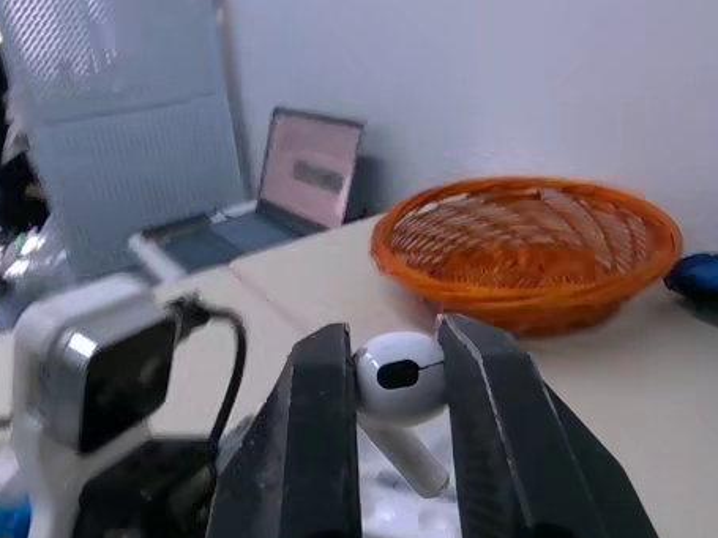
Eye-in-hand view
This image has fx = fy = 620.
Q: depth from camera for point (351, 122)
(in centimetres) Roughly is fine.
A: 102 centimetres
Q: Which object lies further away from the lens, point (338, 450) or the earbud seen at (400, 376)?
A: The earbud seen at (400, 376)
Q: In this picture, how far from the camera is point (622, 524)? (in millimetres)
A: 62 millimetres
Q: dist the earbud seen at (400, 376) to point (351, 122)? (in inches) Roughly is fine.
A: 38 inches
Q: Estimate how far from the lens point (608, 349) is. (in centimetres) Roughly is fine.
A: 50 centimetres
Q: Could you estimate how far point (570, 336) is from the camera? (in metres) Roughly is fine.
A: 0.52 metres
